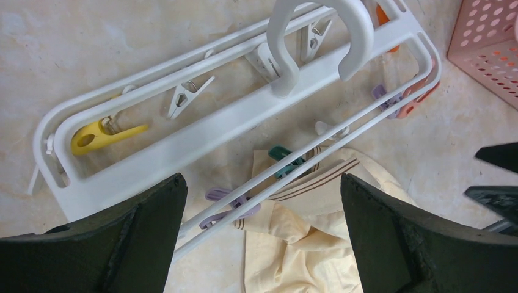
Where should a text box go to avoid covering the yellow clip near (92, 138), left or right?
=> Right.
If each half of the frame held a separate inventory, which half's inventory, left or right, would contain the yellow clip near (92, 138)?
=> Left.
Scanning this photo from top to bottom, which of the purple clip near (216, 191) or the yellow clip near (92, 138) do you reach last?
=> The purple clip.
